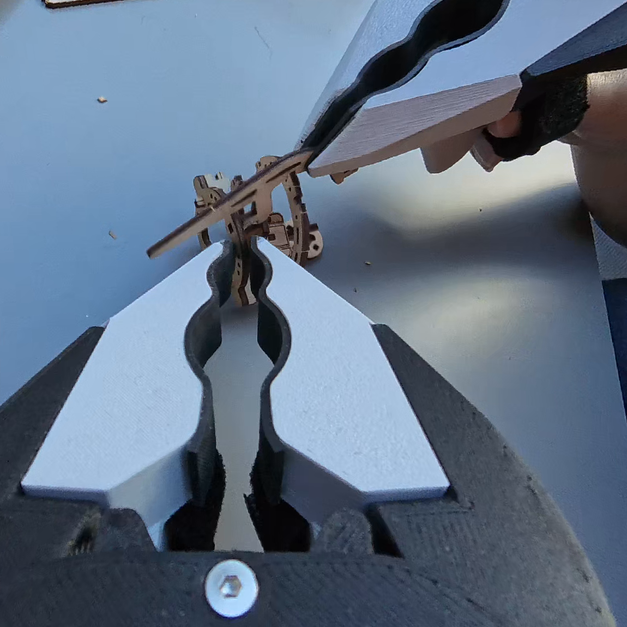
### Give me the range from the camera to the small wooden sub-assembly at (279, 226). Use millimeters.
The camera is 160 millimeters from the small wooden sub-assembly at (279, 226).

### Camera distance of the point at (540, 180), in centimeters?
34.4 centimeters, roughly.

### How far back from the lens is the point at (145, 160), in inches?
Around 7.3 inches.

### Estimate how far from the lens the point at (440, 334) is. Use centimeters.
It's about 23.1 centimeters away.

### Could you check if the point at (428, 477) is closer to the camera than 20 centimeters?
yes

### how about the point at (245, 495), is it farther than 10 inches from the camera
no

